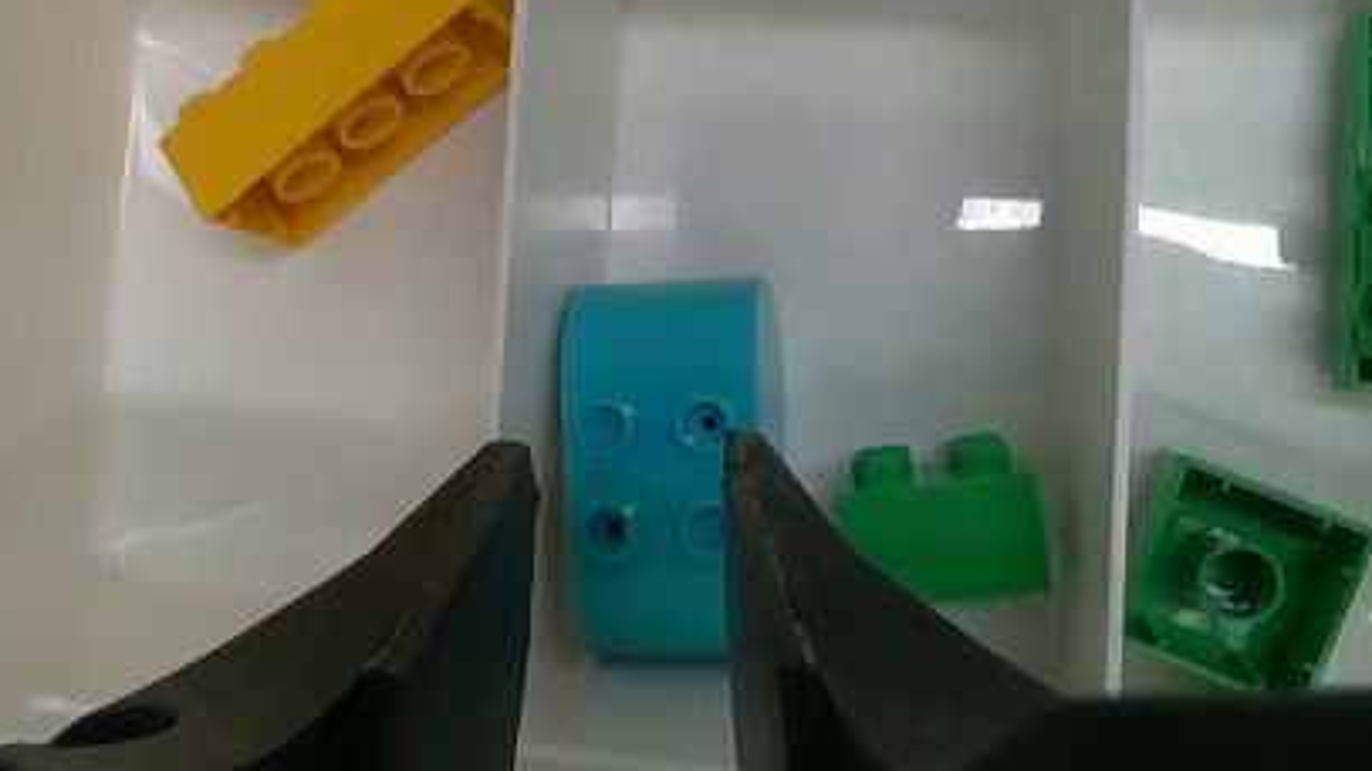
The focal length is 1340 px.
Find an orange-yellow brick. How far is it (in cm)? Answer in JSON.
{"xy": [390, 55], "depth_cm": 23.8}
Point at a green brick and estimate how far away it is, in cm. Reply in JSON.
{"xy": [1248, 573], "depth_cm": 21.6}
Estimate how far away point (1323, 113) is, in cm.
23.5
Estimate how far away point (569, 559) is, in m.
0.215
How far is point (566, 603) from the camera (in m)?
0.218
